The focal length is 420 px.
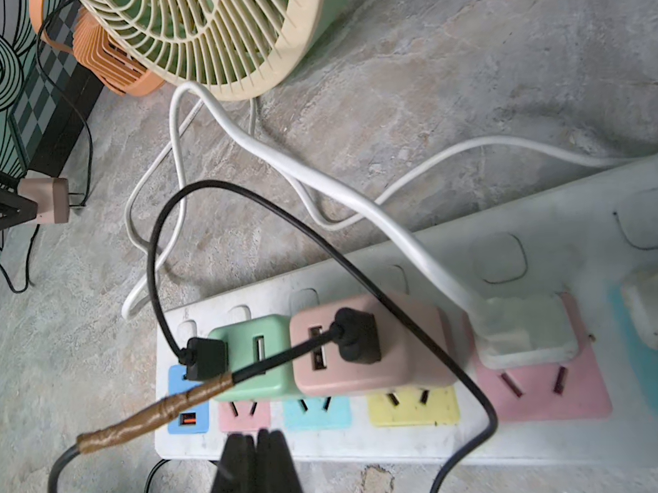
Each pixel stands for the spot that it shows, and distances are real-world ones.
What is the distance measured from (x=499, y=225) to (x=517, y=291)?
0.023 m

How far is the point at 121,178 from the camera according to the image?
1.245 feet

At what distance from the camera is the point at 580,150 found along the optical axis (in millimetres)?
187

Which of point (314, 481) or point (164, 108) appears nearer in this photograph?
point (314, 481)

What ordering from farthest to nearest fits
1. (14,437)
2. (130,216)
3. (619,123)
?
(14,437) > (130,216) > (619,123)

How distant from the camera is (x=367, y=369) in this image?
12.9cm

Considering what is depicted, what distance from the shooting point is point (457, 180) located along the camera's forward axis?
20.8cm

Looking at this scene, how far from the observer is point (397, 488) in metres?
0.200

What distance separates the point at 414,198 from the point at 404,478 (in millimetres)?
118

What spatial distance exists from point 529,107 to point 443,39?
0.059 meters

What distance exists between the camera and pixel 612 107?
0.606ft

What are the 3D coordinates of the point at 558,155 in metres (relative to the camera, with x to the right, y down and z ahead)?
(0.082, -0.032, 0.173)

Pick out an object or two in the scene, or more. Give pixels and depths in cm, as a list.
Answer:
- power strip (545, 226): 16.3 cm

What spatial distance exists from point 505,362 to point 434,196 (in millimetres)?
85

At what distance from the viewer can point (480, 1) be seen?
0.732ft

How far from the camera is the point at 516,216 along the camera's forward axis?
0.551 feet

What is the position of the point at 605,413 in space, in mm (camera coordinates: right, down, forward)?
(78, 45, 146)

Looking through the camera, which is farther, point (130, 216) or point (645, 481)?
point (130, 216)
